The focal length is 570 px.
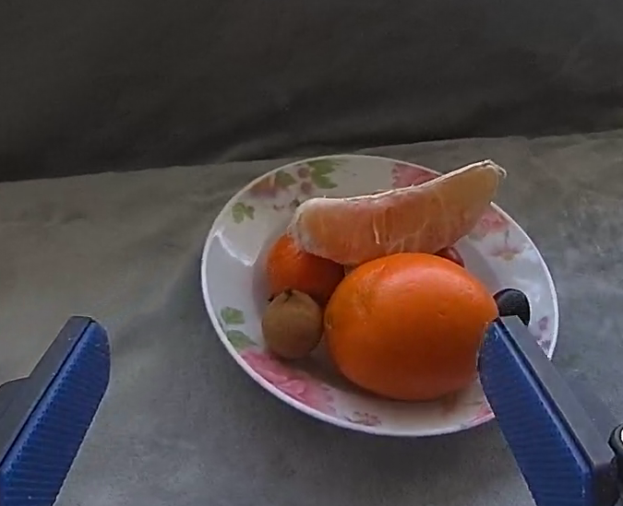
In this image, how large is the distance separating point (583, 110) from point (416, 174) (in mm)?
247

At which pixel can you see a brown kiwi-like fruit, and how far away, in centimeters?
[293, 322], 23.7 centimeters

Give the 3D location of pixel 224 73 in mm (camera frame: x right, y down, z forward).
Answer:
(-55, -113, 342)

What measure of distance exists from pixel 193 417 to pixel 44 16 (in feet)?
0.754

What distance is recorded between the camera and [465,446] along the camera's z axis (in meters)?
0.244

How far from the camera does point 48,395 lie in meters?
0.089

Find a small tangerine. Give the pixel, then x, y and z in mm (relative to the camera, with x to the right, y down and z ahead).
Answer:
[297,266], at (-6, 6, 258)

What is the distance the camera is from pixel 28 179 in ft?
1.135

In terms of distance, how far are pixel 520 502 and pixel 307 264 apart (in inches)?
5.81

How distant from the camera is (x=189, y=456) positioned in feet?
0.742

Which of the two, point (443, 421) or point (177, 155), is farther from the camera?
point (177, 155)

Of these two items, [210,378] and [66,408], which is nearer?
[66,408]

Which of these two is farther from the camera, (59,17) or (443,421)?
(59,17)

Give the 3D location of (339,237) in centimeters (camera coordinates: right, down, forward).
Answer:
(1.2, -0.7, 24.3)

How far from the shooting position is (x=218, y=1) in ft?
1.002

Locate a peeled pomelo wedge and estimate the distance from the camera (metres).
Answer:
(399, 211), 0.261 metres

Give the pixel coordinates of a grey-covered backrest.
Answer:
(214,1)

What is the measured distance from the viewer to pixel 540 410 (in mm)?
90

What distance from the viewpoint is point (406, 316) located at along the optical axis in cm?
21.8

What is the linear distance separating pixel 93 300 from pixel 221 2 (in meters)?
0.185

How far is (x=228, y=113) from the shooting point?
14.44 inches

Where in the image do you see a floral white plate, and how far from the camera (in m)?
(537, 288), 0.284 m
